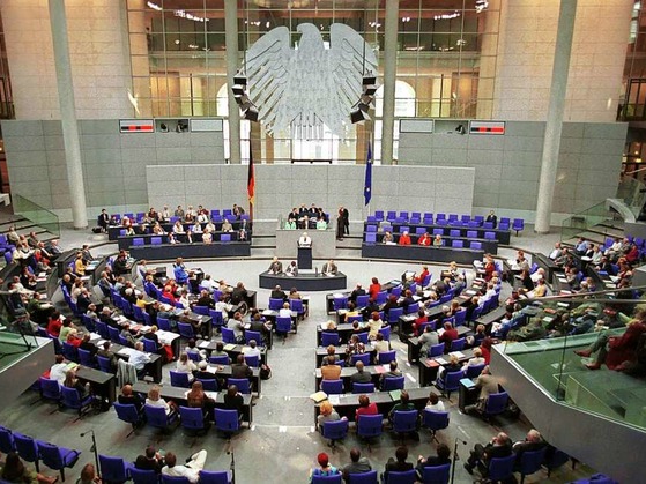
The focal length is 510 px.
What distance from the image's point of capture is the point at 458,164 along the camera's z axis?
26.0 m

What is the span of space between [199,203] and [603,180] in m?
19.4

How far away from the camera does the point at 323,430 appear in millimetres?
9040

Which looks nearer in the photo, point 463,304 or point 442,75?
point 463,304

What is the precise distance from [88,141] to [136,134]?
2.29 m

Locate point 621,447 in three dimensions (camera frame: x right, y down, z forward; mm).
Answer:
(3295, 2275, 5702)

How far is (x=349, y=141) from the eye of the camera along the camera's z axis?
2642 cm

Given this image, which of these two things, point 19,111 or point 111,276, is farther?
point 19,111

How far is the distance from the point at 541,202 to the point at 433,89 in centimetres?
783

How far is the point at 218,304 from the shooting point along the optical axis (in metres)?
14.1

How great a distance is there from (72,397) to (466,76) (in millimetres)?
23331

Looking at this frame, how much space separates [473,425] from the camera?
32.8 ft

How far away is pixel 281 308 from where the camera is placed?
47.2 ft

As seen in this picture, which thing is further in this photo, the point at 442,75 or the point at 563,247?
the point at 442,75

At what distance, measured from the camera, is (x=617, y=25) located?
78.0 ft

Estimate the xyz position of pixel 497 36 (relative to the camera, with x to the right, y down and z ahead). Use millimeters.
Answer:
(8684, -10246, 25575)

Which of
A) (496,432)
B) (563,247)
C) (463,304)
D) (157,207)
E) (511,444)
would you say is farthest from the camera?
(157,207)

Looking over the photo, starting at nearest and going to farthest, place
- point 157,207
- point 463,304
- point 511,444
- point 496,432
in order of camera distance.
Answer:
point 511,444, point 496,432, point 463,304, point 157,207

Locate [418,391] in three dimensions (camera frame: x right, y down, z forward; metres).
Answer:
(1.85, 2.88, 9.91)

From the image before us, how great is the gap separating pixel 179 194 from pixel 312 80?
8.26 metres

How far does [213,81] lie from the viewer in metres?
26.1

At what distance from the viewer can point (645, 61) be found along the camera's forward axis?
2504 cm

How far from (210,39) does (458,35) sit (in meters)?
12.4
